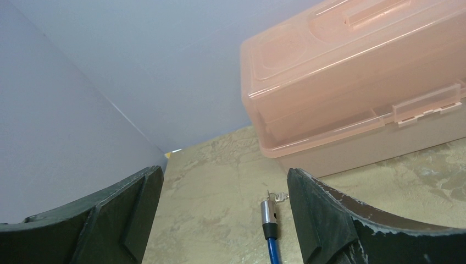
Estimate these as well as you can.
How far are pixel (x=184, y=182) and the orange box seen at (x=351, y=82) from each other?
0.432 meters
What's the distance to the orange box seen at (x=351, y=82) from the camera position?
0.276 meters
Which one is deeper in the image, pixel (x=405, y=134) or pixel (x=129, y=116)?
Pixel (x=129, y=116)
